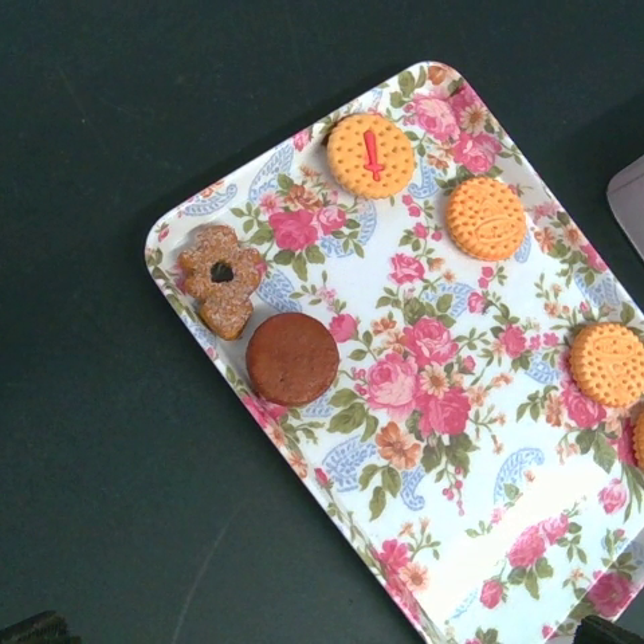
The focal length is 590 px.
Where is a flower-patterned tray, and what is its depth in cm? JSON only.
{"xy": [464, 463], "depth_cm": 30.3}
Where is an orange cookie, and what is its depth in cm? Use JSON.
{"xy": [369, 146], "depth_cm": 30.9}
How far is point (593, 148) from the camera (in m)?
0.371
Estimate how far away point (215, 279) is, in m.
0.281
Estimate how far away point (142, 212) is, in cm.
28.9
